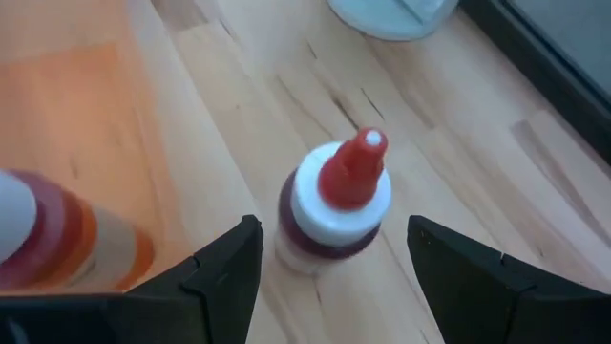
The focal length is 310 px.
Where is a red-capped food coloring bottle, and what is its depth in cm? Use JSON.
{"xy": [336, 195], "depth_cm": 7.8}
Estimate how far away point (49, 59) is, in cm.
20.1
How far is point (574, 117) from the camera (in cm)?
22.3
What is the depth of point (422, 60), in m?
0.235
